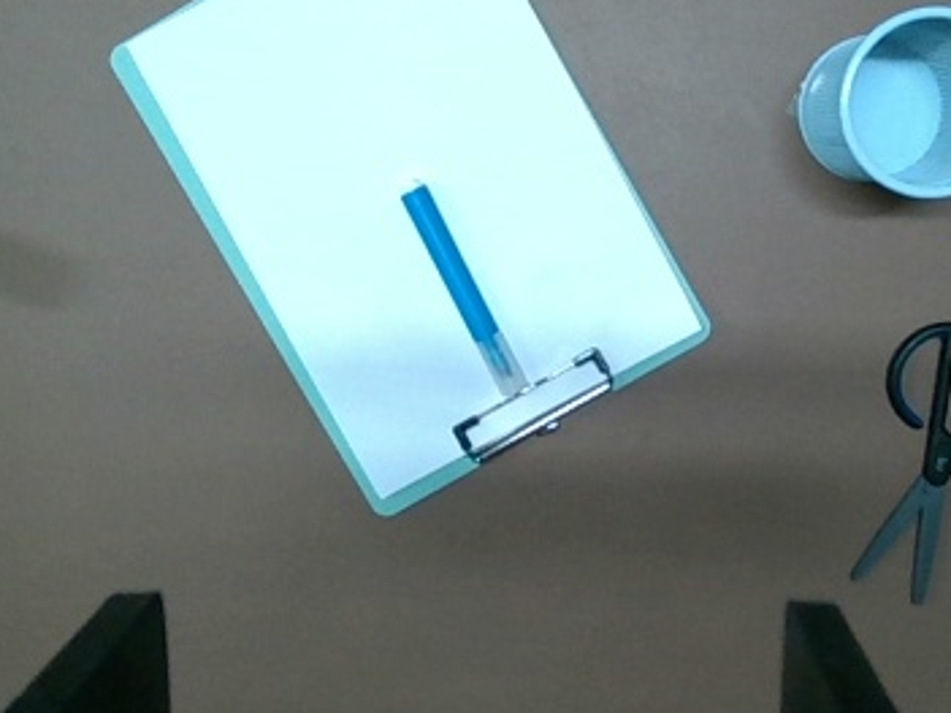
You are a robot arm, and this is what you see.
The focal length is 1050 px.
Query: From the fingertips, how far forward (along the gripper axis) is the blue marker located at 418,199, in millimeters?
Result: Estimated 426 millimeters.
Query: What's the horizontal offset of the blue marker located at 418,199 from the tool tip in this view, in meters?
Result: 0.06 meters to the left or so.
